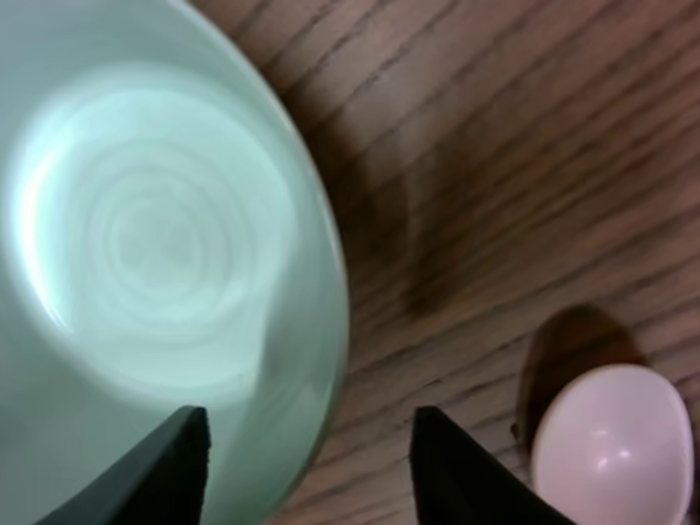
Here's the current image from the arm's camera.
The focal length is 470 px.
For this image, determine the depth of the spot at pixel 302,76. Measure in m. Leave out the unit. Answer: 0.112
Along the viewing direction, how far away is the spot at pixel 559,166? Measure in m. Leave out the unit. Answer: 0.109
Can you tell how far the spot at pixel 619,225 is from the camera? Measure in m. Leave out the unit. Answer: 0.110
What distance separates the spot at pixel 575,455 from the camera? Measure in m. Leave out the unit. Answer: 0.112
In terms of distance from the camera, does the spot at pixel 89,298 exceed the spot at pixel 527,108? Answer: Yes.
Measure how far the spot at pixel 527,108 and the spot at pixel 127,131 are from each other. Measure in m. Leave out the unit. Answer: 0.095
